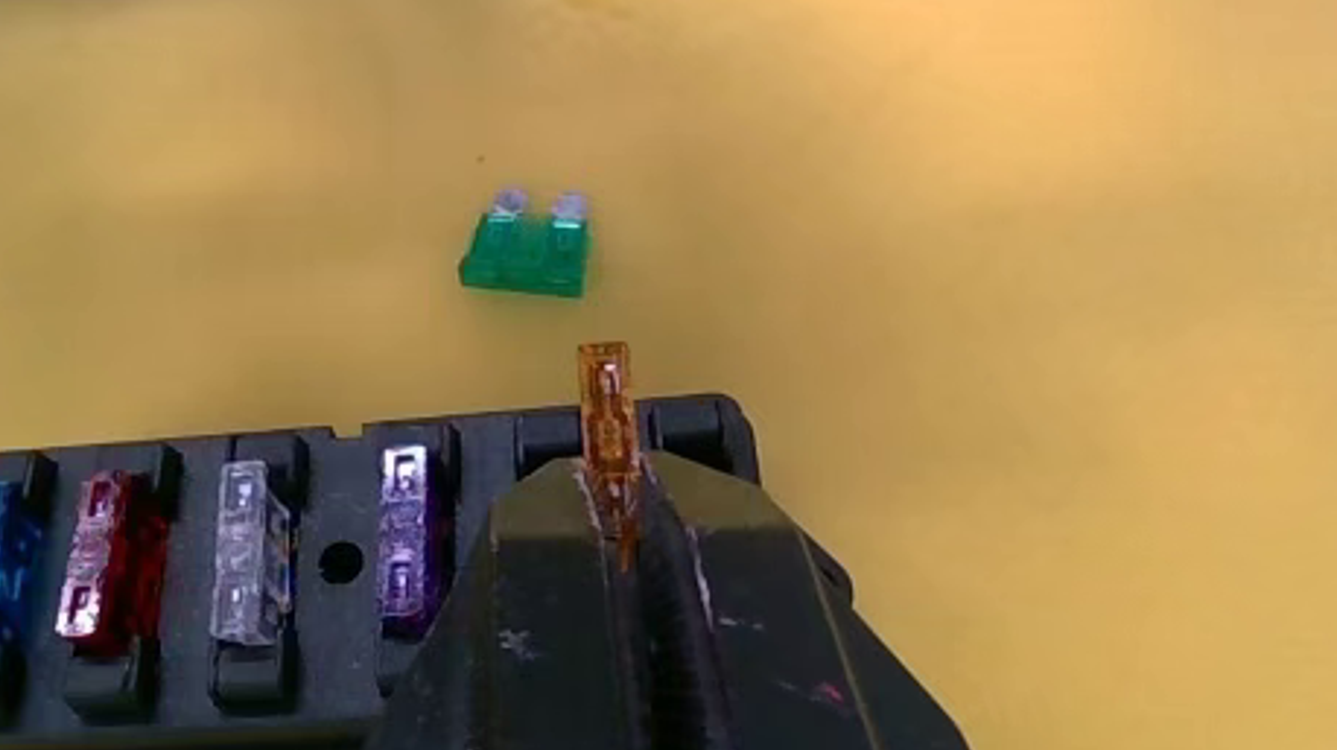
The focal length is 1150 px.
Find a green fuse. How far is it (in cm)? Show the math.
Location: (521, 255)
Endpoints: (474, 236), (587, 246)
Span in the image = √((587 − 474)² + (246 − 236)²) = 113 px
Actual span ≈ 1.7 cm
Distance = focal length × actual span / span in the image = 1150 × 1.7 / 113 = 17.3 cm
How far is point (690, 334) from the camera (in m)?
0.16
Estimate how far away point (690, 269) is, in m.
0.16
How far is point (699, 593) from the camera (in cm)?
7.2
